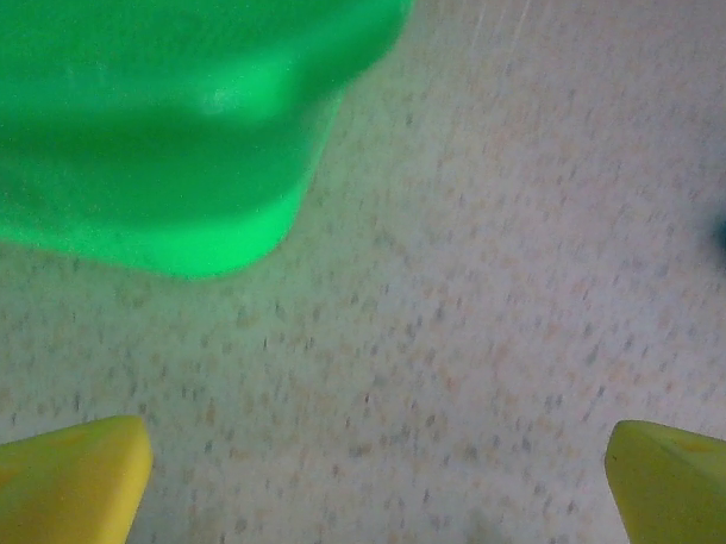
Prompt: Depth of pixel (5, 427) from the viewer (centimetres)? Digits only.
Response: 13.3

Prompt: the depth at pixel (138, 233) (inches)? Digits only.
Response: 5.1

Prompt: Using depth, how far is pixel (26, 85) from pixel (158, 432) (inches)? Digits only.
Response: 3.8

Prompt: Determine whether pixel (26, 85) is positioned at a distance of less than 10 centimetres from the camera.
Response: Yes

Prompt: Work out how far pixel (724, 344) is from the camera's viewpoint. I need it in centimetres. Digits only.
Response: 16.2

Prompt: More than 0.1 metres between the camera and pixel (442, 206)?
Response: Yes

